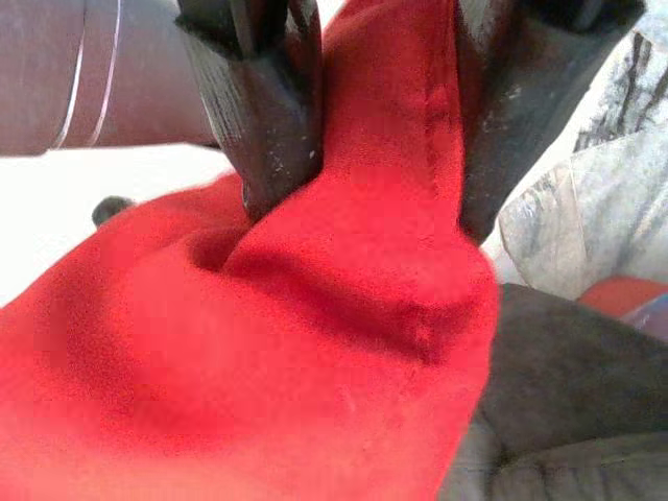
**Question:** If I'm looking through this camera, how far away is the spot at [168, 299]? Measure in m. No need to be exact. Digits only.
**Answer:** 0.06

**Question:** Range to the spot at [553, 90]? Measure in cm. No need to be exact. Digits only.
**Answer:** 5

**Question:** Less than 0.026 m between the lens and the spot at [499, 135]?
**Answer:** no

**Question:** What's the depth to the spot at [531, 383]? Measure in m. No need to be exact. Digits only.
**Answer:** 0.42

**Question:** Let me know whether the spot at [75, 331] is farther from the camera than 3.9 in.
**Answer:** no

